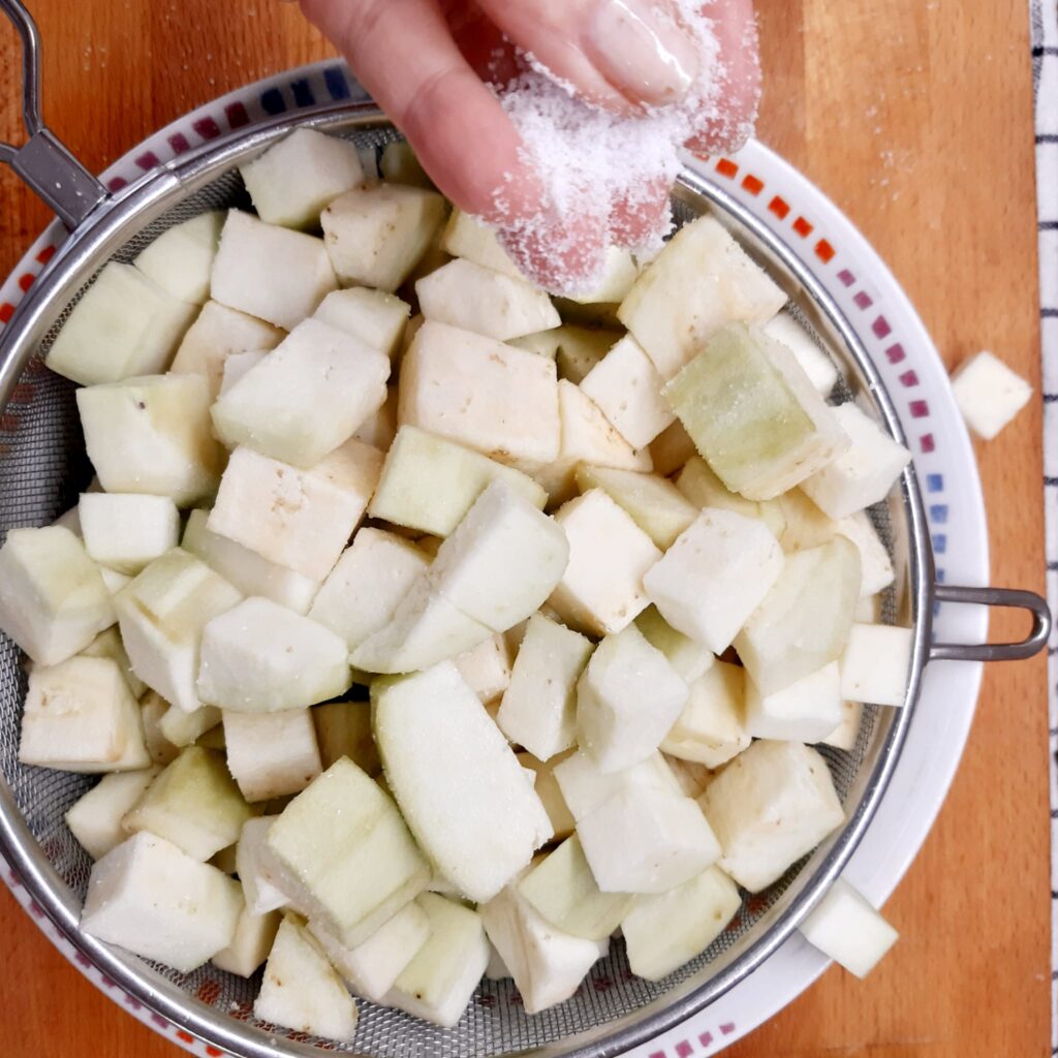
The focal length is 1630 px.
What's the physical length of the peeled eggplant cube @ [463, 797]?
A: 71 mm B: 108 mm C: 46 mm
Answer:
C
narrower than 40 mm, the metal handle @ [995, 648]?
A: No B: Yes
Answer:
B
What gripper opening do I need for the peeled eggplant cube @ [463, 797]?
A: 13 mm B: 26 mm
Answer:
B
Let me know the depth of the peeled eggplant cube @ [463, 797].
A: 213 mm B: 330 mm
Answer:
B
